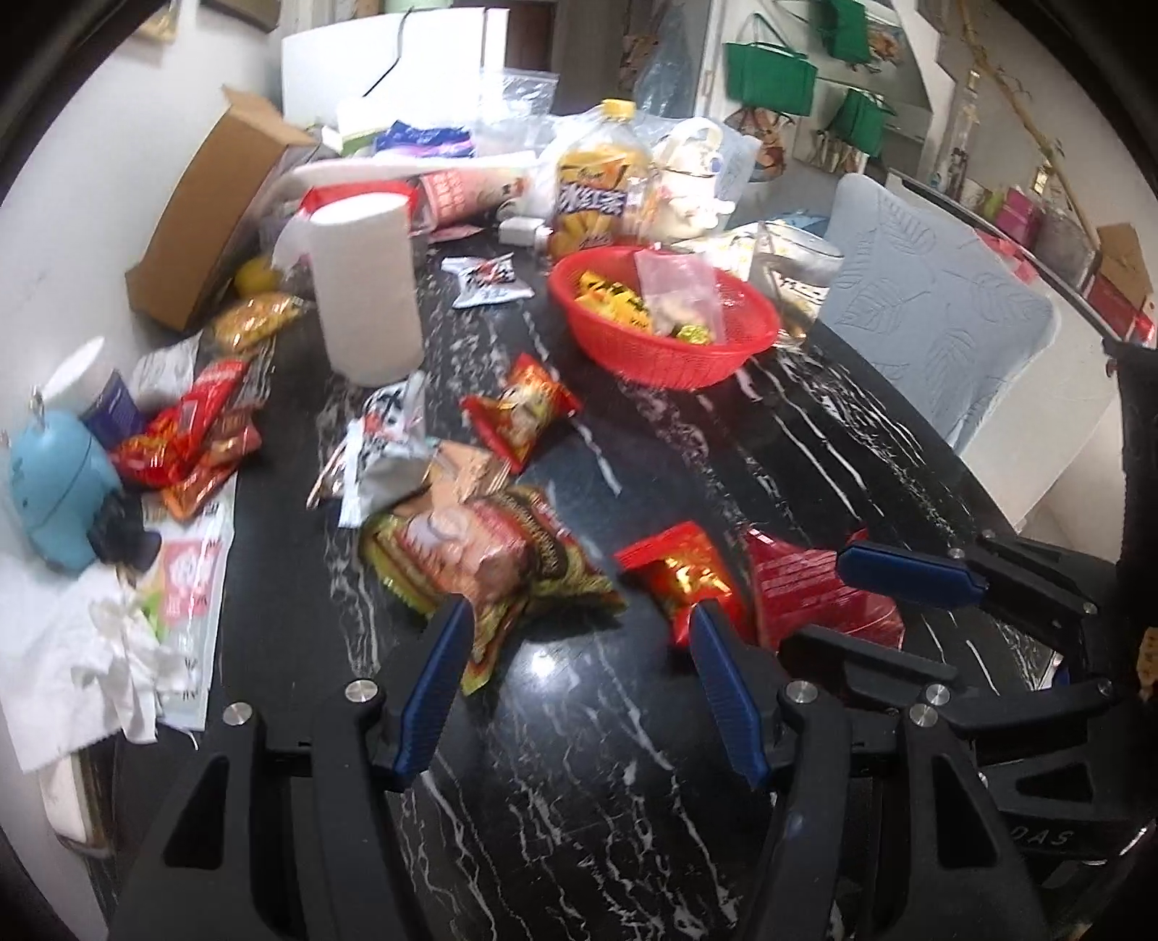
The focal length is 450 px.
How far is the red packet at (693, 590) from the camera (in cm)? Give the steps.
Physical span ≈ 3.4 cm
Edge pixels: (664, 610), (726, 570)
Span in pixels = √((726 - 664)² + (610 - 570)²) = 74 px
Distance from the camera = focal length × physical span / span in pixels = 450 × 3.4 / 74 = 20.7 cm
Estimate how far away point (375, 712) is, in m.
0.069
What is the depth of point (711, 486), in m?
0.264
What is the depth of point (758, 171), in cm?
155.9
